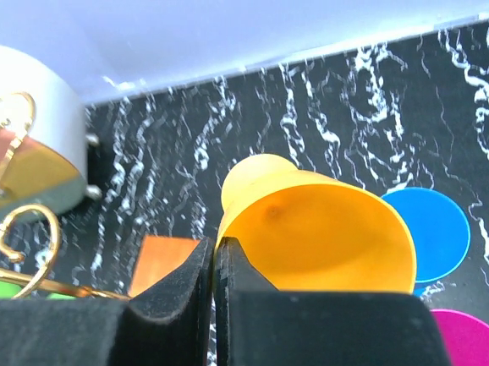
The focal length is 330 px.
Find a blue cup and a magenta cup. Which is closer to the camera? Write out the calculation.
Blue cup: at (438, 224), depth ≈ 29.5 cm
Magenta cup: at (475, 348), depth ≈ 24.9 cm
Compare the depths: 24.9 < 29.5
Closer: magenta cup
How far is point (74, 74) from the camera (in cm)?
69.3
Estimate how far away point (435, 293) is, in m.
0.40
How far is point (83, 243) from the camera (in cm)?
58.7
